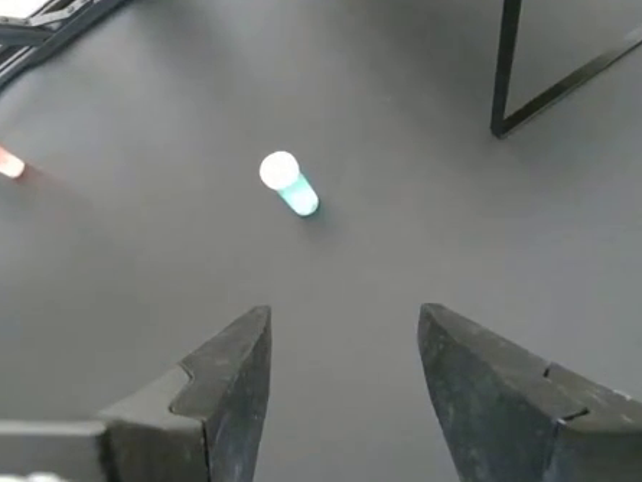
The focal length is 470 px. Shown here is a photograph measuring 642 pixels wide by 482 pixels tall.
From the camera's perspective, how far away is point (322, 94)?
415mm

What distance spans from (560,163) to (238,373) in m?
0.325

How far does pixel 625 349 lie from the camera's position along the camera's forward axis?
0.281 meters

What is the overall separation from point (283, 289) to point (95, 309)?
180mm

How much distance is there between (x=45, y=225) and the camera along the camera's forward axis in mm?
459

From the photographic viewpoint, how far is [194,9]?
50.8 cm

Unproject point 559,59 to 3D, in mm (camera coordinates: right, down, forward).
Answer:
(180, -137, 360)

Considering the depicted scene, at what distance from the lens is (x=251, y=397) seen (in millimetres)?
81

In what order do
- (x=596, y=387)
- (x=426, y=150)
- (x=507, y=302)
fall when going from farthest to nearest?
(x=426, y=150)
(x=507, y=302)
(x=596, y=387)

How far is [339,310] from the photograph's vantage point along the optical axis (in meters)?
0.340

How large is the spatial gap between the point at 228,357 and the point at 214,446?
0.67 inches

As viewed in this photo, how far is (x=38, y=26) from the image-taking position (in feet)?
1.743

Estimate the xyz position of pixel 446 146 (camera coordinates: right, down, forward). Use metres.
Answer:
(0.096, -0.072, 0.362)

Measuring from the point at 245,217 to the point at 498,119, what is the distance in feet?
0.684

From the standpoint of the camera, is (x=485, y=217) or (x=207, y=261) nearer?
(x=485, y=217)

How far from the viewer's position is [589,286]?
11.77 inches

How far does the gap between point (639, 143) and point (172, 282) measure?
36.2 centimetres

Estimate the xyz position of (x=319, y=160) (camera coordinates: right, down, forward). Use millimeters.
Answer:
(-2, -67, 391)

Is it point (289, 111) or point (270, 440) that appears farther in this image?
point (289, 111)

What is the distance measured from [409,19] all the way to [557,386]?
0.414 metres

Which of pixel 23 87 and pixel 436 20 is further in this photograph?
pixel 23 87

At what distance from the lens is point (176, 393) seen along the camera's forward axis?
0.063 metres

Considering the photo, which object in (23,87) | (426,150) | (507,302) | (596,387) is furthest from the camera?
(23,87)
